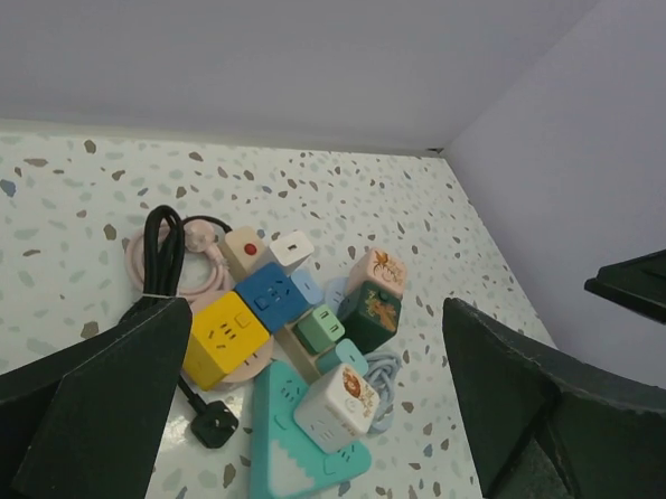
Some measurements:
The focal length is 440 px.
Suppose the image is rotated 180 degrees. Which of the yellow cube near (225, 341) or the white charger would end up nearer the top edge?
the yellow cube
If a printer prints this photo starting from its bottom edge, which of the socket or the yellow cube near (225, 341) gets printed first?
the yellow cube
If I poke the yellow cube near (225, 341) on its left side, will it slide toward the centre of the photo?
yes
